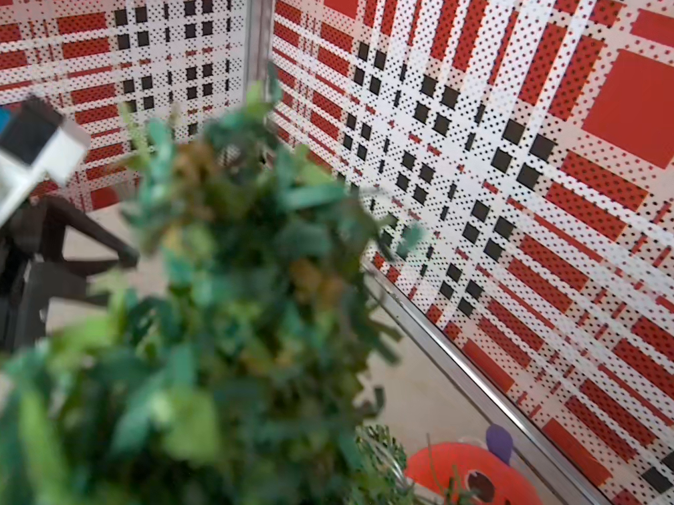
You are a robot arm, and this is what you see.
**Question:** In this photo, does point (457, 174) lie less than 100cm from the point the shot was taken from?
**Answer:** Yep.

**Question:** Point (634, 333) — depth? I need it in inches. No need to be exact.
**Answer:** Roughly 20in.

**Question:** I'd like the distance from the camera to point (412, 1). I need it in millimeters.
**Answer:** Roughly 519mm.

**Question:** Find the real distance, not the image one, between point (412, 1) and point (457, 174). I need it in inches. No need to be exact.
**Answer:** Roughly 8in.

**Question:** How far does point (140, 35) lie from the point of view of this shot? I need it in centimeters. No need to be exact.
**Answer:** Roughly 61cm.

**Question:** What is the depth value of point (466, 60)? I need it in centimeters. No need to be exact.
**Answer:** Roughly 50cm.

